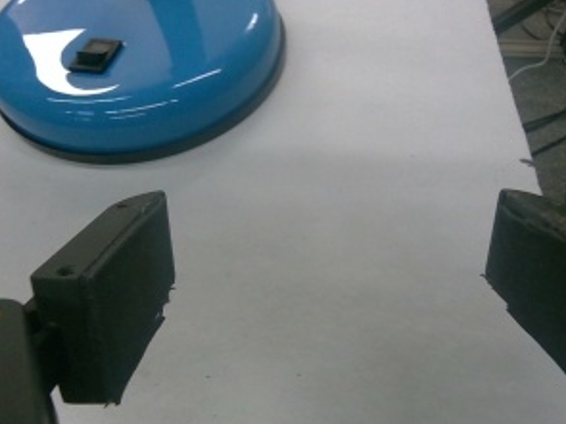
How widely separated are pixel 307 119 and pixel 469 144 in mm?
70

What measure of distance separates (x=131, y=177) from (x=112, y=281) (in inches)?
4.38

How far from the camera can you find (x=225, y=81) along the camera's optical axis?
0.18m

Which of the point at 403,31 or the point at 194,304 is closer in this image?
the point at 194,304

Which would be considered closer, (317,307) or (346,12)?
(317,307)

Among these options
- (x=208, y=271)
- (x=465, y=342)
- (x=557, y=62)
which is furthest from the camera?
(x=557, y=62)

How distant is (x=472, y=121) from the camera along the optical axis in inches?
7.15

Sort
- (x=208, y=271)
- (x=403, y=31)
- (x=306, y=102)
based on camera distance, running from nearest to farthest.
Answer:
1. (x=208, y=271)
2. (x=306, y=102)
3. (x=403, y=31)

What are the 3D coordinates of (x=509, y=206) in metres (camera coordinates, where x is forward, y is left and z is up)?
(0.088, -0.049, 0.001)

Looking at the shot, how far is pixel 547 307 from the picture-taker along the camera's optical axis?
3.09 inches

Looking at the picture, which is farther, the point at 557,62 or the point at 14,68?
the point at 557,62

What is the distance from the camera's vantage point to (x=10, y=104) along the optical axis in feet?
0.59

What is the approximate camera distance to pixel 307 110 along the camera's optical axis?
19.1cm

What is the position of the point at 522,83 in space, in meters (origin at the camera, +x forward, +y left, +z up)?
(1.230, -0.725, 0.389)

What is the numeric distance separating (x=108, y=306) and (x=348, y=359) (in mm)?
82

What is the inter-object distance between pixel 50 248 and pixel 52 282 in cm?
10.5

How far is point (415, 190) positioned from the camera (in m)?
0.16

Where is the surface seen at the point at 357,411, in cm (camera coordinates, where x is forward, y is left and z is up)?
(12.0, -2.2, -5.9)

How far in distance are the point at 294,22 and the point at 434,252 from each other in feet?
0.50

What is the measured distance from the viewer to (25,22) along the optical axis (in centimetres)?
19.9

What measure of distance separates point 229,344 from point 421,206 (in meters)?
0.09

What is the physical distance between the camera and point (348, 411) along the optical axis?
0.396 feet

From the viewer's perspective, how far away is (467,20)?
22.2 centimetres
